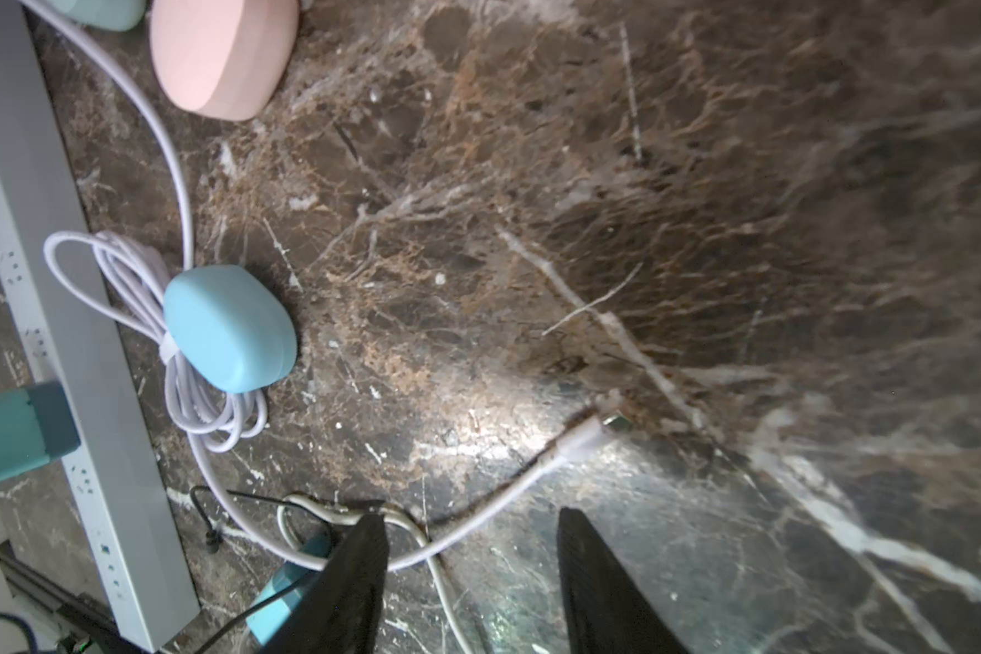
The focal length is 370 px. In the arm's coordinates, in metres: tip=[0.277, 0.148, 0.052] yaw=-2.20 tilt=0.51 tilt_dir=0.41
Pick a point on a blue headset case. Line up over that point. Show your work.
Blue headset case: pixel (227, 329)
Going straight down, the gripper lands at: (525, 448)
Gap right in the picture ≈ -0.113 m
Gap up in the picture ≈ 0.035 m
Picture right, in the arm's axes = (cos(yaw), sin(yaw)) = (cos(-2.20), sin(-2.20)) = (-0.589, -0.808)
Picture up, in the arm's axes = (-sin(yaw), cos(yaw)) = (0.808, -0.589)
Move = gap right * picture right + gap up * picture up = -0.113 * (-0.589, -0.808) + 0.035 * (0.808, -0.589) = (0.095, 0.071) m
Target = tip + move = (0.277, 0.148) + (0.095, 0.071) = (0.372, 0.219) m
Length of the move = sqrt(0.095^2 + 0.071^2) = 0.119 m
Lined up already (within 0.02 m)? 0.119 >= 0.02, so no
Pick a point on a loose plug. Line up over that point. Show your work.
Loose plug: pixel (592, 436)
Going straight down, the gripper lands at: (525, 448)
Gap right in the picture ≈ 0.023 m
Gap up in the picture ≈ 0.014 m
Picture right, in the arm's axes = (cos(yaw), sin(yaw)) = (cos(-2.20), sin(-2.20)) = (-0.589, -0.808)
Picture up, in the arm's axes = (-sin(yaw), cos(yaw)) = (0.808, -0.589)
Move = gap right * picture right + gap up * picture up = 0.023 * (-0.589, -0.808) + 0.014 * (0.808, -0.589) = (-0.002, -0.027) m
Target = tip + move = (0.277, 0.148) + (-0.002, -0.027) = (0.275, 0.121) m
Length of the move = sqrt((-0.002)^2 + (-0.027)^2) = 0.027 m
Lined up already (within 0.02 m)? 0.027 >= 0.02, so no
